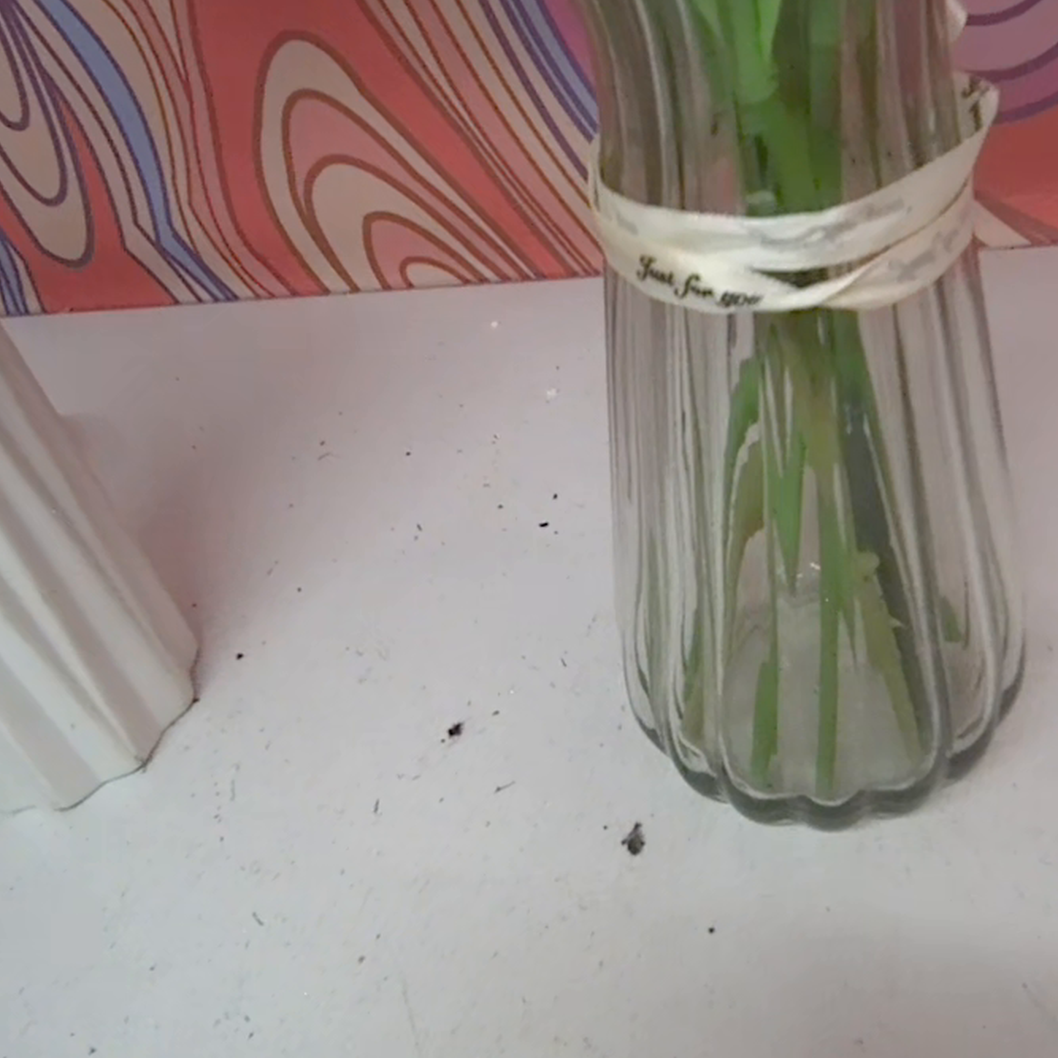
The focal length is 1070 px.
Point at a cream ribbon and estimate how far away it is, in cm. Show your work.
Location: (855, 235)
Edge pixels: (611, 271), (972, 189)
Size in the image = √((972 - 611)² + (271 - 189)²) = 370 px
Physical size ≈ 6.5 cm
Distance from the camera = focal length · physical size / size in the image = 1070 · 6.5 / 370 = 18.8 cm
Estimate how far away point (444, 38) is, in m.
0.486
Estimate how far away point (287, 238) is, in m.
0.571
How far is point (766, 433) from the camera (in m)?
0.209
